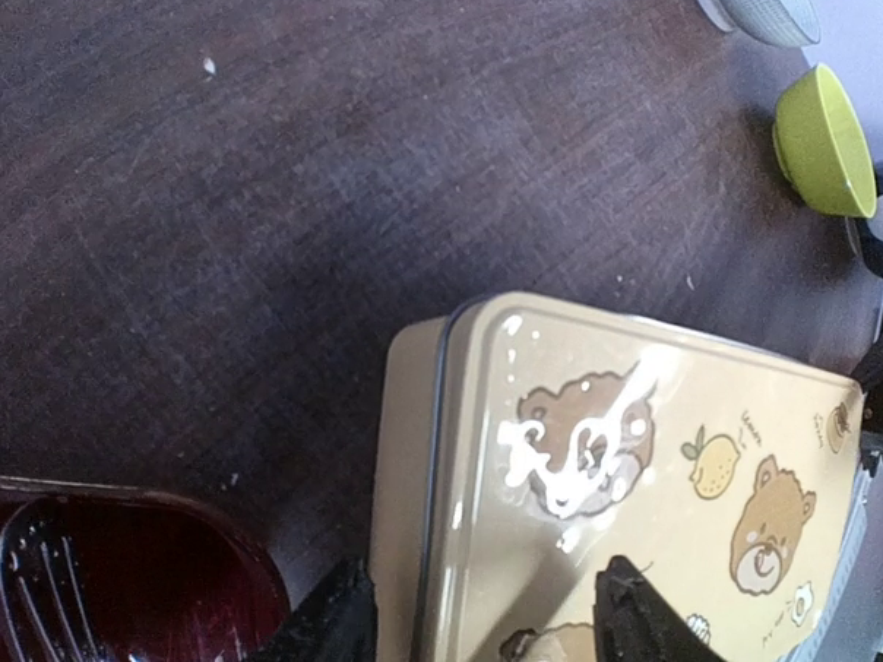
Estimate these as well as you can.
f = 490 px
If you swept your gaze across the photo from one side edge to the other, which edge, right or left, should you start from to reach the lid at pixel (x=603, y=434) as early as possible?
right
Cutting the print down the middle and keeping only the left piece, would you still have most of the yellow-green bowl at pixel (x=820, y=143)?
no
